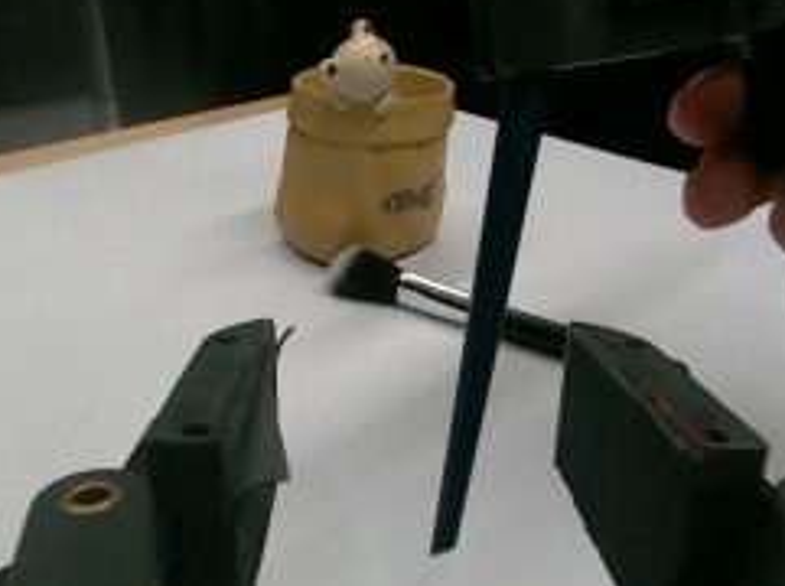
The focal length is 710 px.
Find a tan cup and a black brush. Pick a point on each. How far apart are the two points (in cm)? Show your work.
Tan cup: at (363, 180), depth ≈ 31.2 cm
Black brush: at (369, 278), depth ≈ 30.6 cm
Gap across the image ≈ 4.4 cm
Depth gap = 31.2 − 30.6 = 0.6 cm
Total distance = √(gap across the image² + depth gap²) = √(4.4² + 0.6²) = 4.4 cm
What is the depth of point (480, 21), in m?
0.12
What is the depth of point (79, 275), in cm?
32.7
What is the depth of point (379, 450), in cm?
23.3
